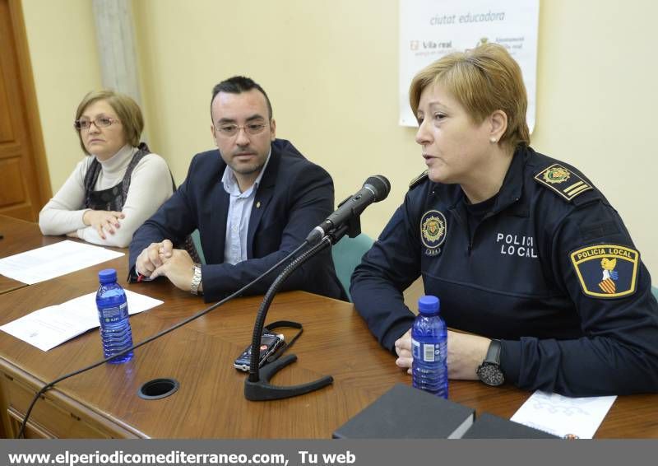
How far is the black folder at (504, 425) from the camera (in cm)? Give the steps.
Edges: (462, 436), (561, 437)
Actual span ≈ 15.6 cm
Span in pixels = sqrt((561 - 462)^2 + (437 - 436)^2) = 99 px
Focal length ≈ 560 px
Depth = focal length * actual span / span in pixels = 560 * 15.6 / 99 = 88.2 cm
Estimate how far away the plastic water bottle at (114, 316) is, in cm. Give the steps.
Edges: (106, 268), (119, 363)
Actual span ≈ 22.6 cm
Span in pixels = sqrt((119 - 106)^2 + (363 - 268)^2) = 96 px
Depth = focal length * actual span / span in pixels = 560 * 22.6 / 96 = 131.8 cm
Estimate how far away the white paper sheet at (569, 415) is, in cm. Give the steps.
Edges: (515, 412), (604, 418)
Actual span ≈ 16.8 cm
Span in pixels = sqrt((604 - 515)^2 + (418 - 412)^2) = 89 px
Depth = focal length * actual span / span in pixels = 560 * 16.8 / 89 = 105.7 cm
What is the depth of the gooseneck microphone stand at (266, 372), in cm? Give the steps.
Edges: (346, 226), (247, 400)
Actual span ≈ 40.5 cm
Span in pixels = sqrt((346 - 247)^2 + (400 - 226)^2) = 200 px
Depth = focal length * actual span / span in pixels = 560 * 40.5 / 200 = 113.4 cm
